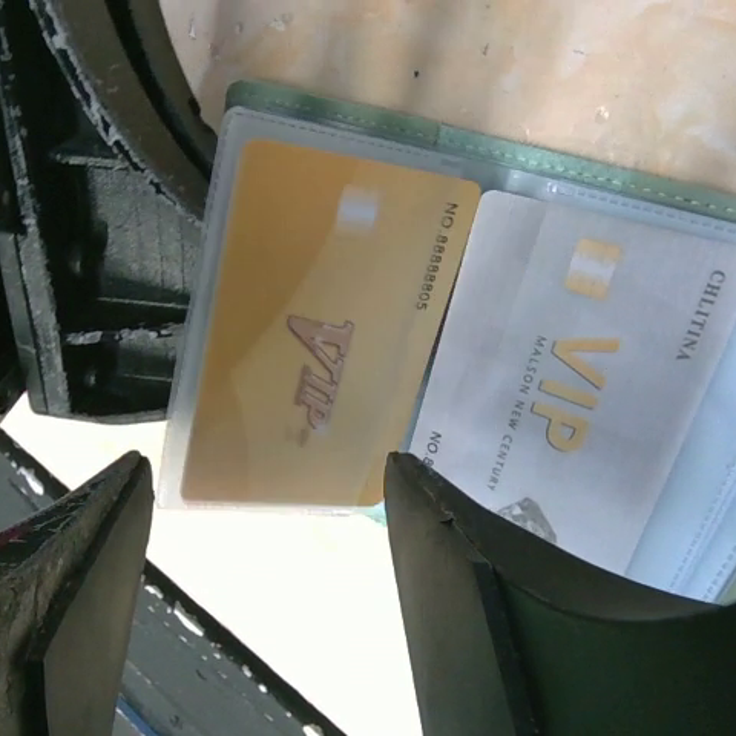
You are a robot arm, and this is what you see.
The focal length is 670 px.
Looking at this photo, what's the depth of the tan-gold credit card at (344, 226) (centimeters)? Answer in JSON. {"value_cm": 13.6}
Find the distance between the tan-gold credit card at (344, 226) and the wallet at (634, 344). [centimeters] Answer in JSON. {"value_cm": 6.6}
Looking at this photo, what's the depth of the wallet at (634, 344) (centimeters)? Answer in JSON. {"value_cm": 13.8}
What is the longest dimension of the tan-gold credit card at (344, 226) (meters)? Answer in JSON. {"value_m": 0.081}
